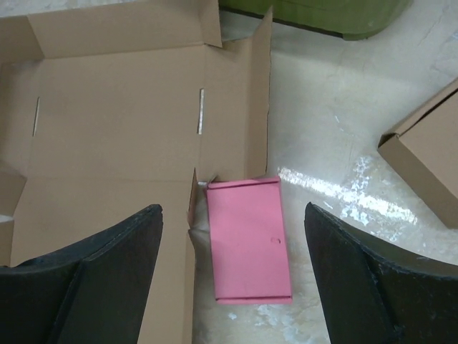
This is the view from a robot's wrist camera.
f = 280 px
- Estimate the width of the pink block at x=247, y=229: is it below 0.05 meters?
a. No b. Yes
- a
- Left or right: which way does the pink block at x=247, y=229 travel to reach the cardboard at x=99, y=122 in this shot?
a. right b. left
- b
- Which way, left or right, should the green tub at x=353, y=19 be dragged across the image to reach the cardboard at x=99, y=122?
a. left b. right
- a
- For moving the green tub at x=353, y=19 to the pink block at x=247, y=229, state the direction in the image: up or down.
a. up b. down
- b
